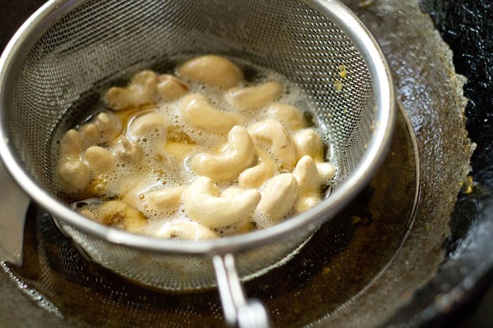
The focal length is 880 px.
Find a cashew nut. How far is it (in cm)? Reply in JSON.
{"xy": [217, 205], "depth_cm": 31.0}
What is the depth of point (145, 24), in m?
0.378
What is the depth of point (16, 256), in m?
0.322
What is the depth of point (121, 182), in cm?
34.1
